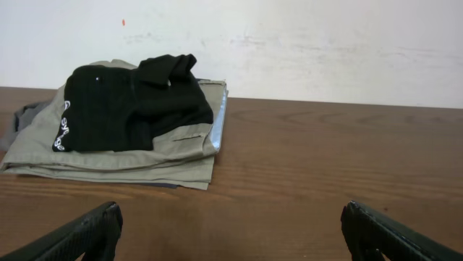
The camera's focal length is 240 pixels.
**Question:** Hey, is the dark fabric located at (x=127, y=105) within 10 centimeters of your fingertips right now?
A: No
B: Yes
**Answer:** A

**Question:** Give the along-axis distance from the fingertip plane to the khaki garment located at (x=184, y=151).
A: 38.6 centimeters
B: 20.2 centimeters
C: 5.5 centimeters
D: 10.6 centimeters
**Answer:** B

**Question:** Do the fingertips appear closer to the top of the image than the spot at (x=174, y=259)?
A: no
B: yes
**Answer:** B

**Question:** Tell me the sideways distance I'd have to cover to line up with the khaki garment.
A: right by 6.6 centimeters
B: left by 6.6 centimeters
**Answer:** B

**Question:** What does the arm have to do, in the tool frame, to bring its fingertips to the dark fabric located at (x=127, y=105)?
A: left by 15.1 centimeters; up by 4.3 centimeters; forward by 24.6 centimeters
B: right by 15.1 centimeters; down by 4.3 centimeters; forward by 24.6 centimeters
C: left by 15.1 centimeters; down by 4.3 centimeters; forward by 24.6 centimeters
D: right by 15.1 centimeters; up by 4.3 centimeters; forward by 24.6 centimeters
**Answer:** C

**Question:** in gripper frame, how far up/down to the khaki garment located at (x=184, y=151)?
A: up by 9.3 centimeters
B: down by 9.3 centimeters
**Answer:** B

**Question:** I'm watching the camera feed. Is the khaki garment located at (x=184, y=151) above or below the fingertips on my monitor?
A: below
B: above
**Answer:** B

